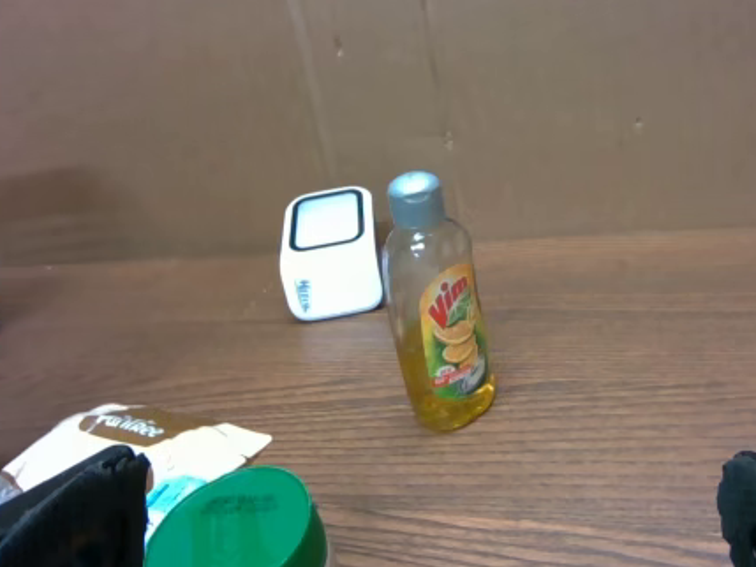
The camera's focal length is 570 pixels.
- The yellow bottle — how long is it? Roughly is fine.
- 165 millimetres
- How wide is the yellow bottle where the fingers would close on it? Roughly is fine.
- 55 millimetres
